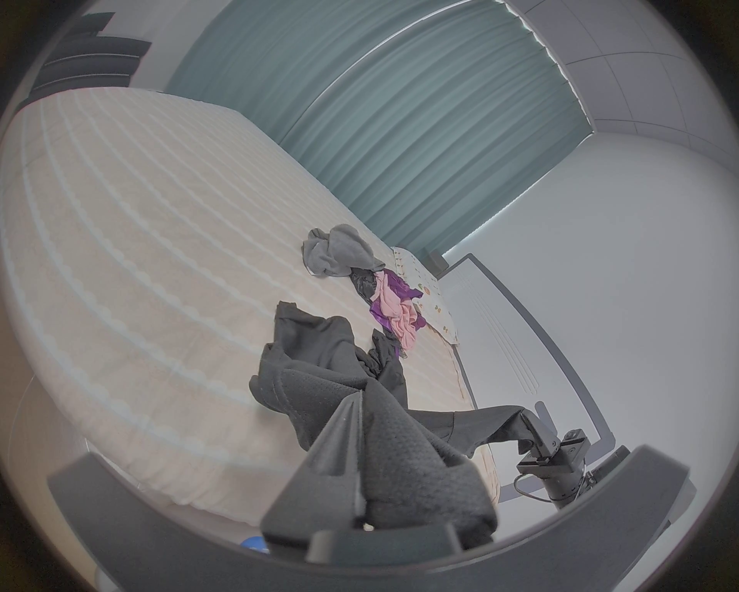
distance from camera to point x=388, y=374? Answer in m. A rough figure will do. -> I'd say 0.43m.
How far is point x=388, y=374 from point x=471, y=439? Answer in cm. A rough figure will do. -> I'd say 25cm.
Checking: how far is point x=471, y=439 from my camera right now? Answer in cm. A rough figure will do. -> Estimated at 19cm.
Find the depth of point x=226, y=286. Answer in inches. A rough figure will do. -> I'd say 11in.
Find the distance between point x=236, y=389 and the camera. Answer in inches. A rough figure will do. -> 8in from the camera.
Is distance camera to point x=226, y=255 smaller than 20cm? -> no
